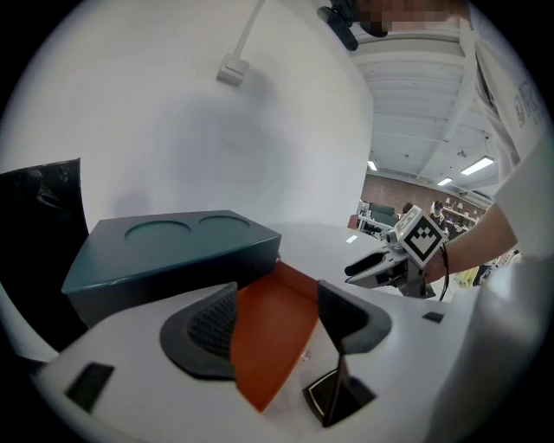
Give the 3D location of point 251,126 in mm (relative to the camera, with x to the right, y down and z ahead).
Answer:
(-99, -337, 409)

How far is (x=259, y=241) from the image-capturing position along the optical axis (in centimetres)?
16.3

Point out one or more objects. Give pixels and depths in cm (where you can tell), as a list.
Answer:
- orange box wall (274,325): 17.7 cm
- square compact (338,396)

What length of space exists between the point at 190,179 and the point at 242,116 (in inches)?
10.90

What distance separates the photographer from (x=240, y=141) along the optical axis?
1.320ft

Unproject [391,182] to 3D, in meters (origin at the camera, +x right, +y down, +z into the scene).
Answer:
(4.233, -1.410, 3.901)

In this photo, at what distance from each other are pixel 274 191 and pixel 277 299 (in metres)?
0.455

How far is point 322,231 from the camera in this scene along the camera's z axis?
670 millimetres

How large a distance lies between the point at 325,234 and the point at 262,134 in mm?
533

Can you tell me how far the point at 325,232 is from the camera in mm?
672

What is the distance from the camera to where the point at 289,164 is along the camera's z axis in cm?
59.4

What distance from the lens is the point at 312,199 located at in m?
0.817

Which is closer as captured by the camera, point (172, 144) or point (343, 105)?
point (172, 144)

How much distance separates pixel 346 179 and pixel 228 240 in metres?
1.280

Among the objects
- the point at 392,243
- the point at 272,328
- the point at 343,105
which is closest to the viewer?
the point at 272,328

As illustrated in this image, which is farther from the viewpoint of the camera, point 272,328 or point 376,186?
point 376,186

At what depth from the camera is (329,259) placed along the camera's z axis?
414mm

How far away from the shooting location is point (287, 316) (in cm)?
19.8
